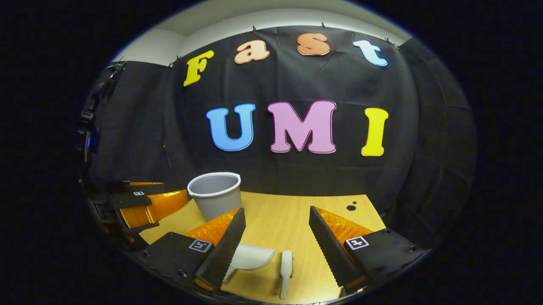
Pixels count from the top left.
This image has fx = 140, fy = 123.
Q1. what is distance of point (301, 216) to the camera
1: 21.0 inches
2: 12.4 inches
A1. 1

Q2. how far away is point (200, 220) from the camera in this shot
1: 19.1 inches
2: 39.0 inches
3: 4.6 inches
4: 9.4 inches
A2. 1

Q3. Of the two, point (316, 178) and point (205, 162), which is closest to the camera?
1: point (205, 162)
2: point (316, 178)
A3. 2

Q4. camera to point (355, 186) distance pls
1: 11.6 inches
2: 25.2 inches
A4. 2

